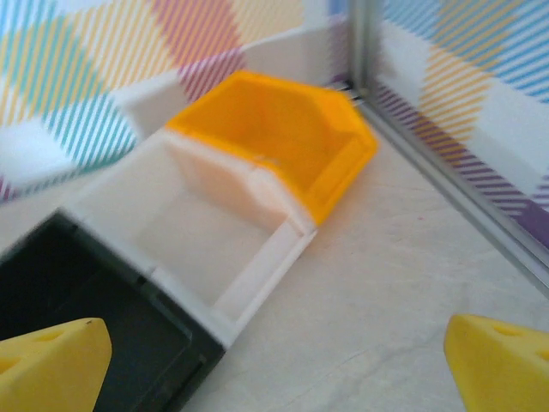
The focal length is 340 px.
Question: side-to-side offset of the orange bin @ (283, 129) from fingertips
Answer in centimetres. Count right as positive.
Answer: 1.3

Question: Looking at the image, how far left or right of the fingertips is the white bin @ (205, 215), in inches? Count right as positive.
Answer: -2.9

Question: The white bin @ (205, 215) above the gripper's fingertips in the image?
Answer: yes

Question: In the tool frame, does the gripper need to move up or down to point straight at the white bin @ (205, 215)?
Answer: down

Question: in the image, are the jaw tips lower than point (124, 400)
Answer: no

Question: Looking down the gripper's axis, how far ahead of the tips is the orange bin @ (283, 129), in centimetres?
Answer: 34.1

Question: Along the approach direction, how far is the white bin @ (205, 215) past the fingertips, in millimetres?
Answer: 254

